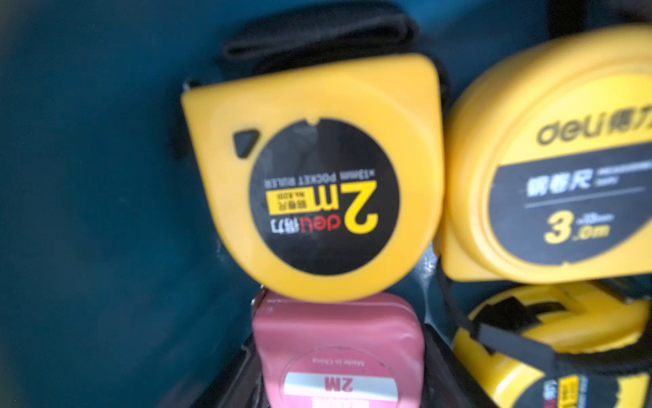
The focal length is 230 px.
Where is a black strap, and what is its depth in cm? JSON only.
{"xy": [526, 347], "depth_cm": 5.9}
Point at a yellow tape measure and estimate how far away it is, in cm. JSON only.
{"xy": [318, 143], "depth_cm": 5.0}
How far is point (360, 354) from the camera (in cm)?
7.3
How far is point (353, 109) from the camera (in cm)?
4.8
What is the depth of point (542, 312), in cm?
7.1
